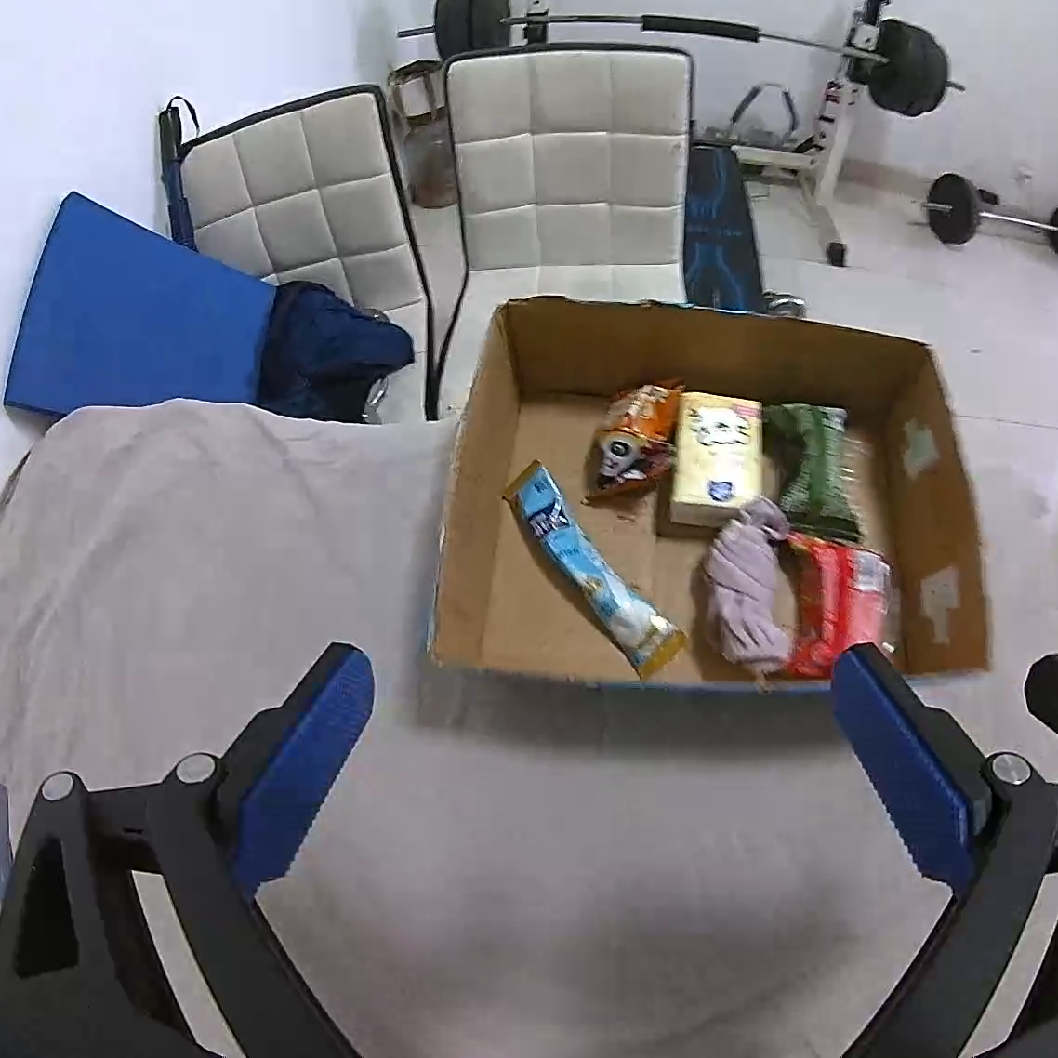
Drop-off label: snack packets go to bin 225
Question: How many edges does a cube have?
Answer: A cube has 12 edges.

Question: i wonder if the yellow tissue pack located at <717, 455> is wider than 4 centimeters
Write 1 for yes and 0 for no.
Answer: 1

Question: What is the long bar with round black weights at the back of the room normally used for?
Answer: Weightlifting exercise

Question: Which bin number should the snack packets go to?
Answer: Bin 225

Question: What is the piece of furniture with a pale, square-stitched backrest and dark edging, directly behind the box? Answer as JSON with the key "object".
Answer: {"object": "chair"}

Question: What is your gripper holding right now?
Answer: Nothing

